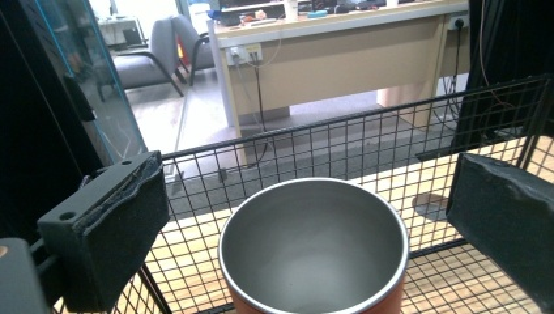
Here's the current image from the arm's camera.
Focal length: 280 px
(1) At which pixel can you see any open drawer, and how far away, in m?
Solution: I can't find the open drawer in this picture.
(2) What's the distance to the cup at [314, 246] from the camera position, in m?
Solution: 0.18 m
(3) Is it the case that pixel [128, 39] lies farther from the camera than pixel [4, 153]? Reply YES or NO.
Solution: YES
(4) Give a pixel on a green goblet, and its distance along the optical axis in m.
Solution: I can't tell, because I don't see any green goblet.
